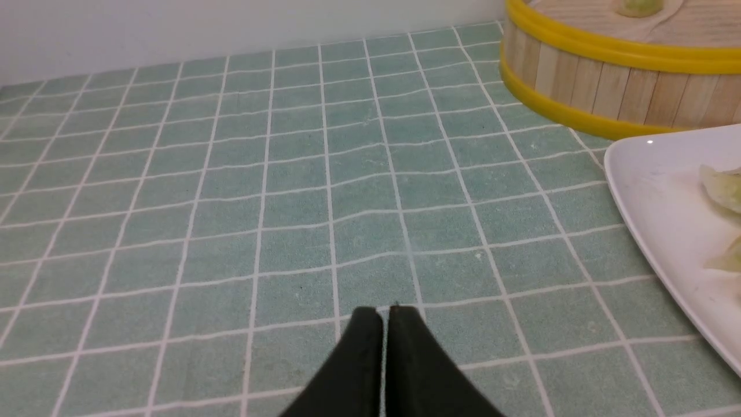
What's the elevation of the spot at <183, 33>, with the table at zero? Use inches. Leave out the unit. 1.1
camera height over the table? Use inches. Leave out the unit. 9.4
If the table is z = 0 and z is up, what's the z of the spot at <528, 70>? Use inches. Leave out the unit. 1.3
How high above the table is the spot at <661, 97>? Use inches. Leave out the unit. 1.9
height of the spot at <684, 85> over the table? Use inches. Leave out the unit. 2.3
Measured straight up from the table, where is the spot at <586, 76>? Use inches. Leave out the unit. 1.9
